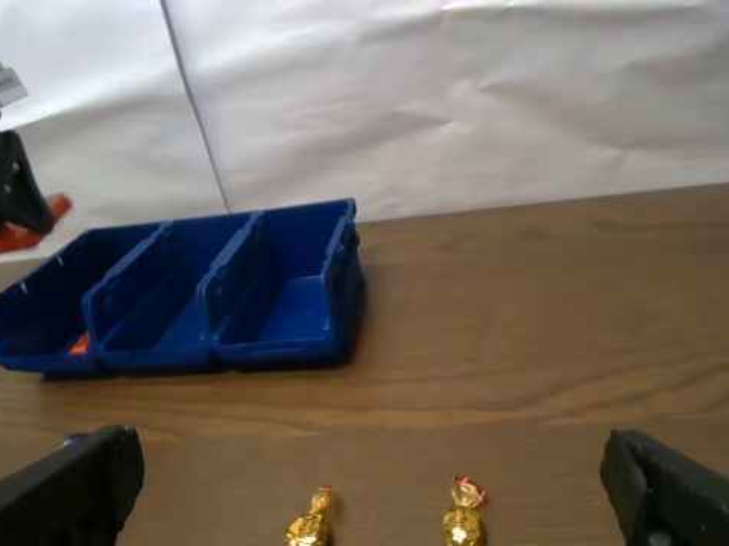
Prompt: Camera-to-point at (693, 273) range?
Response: 16.3 inches.

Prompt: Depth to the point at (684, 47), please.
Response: 19.5 inches.

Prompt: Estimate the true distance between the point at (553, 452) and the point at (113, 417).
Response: 12.5 inches.

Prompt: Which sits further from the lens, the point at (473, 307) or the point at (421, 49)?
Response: The point at (421, 49).

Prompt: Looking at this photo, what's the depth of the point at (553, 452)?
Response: 11.2 inches.

